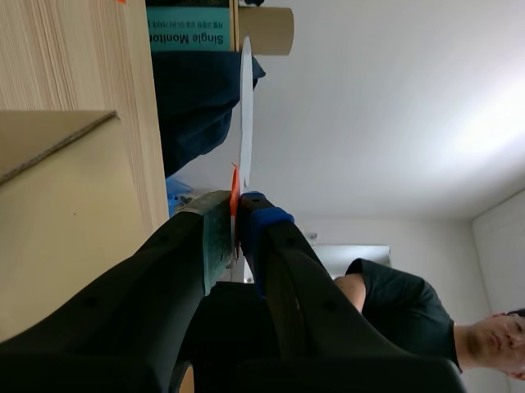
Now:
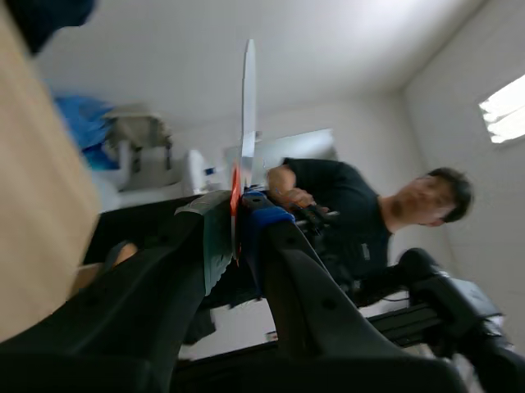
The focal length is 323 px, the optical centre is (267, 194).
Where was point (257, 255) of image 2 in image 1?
on the gripper
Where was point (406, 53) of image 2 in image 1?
[480, 191]
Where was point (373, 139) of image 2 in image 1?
[434, 266]
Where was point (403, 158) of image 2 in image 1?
[465, 293]
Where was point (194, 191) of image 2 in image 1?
[242, 282]
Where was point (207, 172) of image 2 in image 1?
hidden
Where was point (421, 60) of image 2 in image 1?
[495, 200]
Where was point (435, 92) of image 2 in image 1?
[508, 234]
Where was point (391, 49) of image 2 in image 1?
[465, 185]
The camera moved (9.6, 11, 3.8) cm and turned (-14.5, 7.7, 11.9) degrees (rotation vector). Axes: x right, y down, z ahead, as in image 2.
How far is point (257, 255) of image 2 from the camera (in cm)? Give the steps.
In image 1: it moves with the camera, so can't triangulate
Estimated depth ≈ 10.1 cm
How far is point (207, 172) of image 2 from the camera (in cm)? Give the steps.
In image 1: hidden, so can't triangulate
Estimated depth ≈ 252.2 cm
